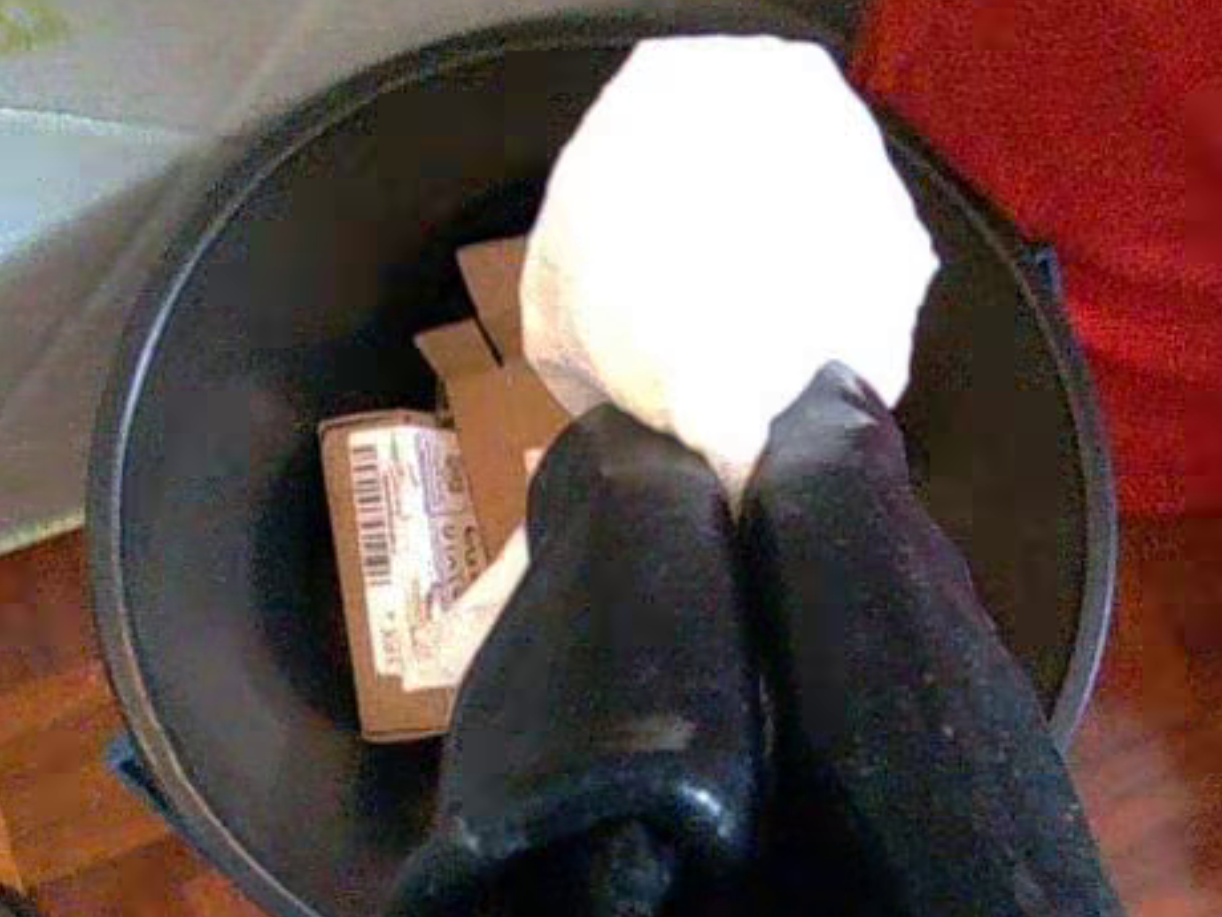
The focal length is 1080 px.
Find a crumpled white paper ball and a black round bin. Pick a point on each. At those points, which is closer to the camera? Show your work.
Crumpled white paper ball: at (726, 243), depth ≈ 8.1 cm
Black round bin: at (171, 357), depth ≈ 33.0 cm
Depths: 8.1 < 33.0
Closer: crumpled white paper ball
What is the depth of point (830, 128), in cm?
9.4
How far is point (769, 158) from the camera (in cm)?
8.7
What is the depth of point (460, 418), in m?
0.45
